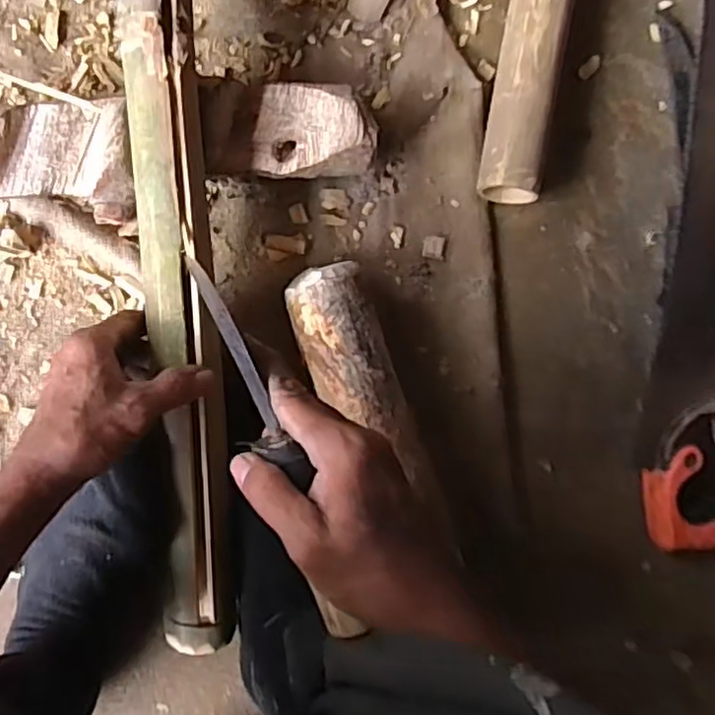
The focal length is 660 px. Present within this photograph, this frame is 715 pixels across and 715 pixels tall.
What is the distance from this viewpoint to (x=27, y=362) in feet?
1.60

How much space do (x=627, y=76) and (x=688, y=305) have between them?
207 millimetres

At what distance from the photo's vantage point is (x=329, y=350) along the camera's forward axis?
51.1cm

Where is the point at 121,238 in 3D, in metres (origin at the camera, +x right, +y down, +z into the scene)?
(-0.191, -0.096, 0.496)

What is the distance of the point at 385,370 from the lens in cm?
52.6

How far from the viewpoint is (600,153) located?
62.9 centimetres

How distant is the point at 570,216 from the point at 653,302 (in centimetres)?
9.8

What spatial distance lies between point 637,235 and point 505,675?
448 millimetres

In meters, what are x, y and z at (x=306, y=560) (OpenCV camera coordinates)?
(-0.032, 0.100, 0.365)

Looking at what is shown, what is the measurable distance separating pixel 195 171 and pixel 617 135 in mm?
389

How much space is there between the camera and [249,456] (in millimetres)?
393

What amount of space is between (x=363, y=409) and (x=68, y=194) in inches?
10.94

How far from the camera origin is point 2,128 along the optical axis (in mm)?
418

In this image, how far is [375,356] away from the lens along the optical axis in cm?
52.2

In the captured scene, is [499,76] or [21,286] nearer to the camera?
[21,286]

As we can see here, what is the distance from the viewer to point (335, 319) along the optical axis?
50.6cm

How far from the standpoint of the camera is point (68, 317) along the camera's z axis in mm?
496

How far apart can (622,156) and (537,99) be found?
123mm

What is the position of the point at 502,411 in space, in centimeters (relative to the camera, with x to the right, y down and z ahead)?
(10.7, 3.6, 60.6)

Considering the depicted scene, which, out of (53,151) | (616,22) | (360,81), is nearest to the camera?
(53,151)

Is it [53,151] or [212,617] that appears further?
[212,617]

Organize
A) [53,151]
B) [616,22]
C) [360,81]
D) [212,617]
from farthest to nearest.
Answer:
1. [616,22]
2. [360,81]
3. [212,617]
4. [53,151]
